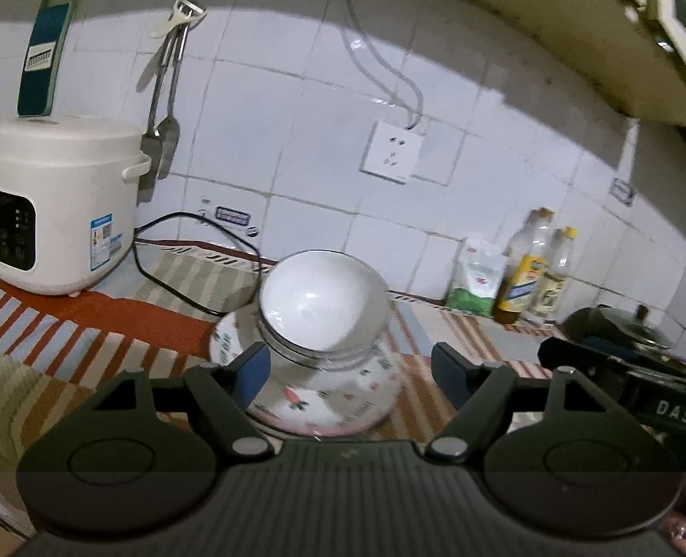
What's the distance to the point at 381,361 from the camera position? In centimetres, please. 37.5
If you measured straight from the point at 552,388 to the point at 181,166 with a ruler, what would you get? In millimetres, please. 592
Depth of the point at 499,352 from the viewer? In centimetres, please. 54.7
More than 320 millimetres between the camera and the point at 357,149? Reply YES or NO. YES
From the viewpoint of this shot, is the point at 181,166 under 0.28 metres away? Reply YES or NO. NO
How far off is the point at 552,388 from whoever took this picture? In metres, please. 0.077
